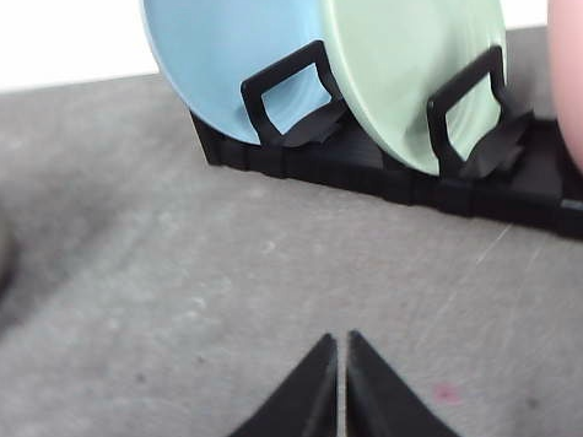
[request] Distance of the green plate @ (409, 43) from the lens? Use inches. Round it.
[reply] 15 in
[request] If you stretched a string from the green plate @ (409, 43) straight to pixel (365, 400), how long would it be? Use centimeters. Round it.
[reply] 33 cm
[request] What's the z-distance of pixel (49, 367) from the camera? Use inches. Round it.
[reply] 13 in
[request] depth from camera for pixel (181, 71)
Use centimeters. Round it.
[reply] 43 cm
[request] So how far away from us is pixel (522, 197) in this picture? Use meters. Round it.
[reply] 0.32 m
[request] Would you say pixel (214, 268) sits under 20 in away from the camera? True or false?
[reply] true
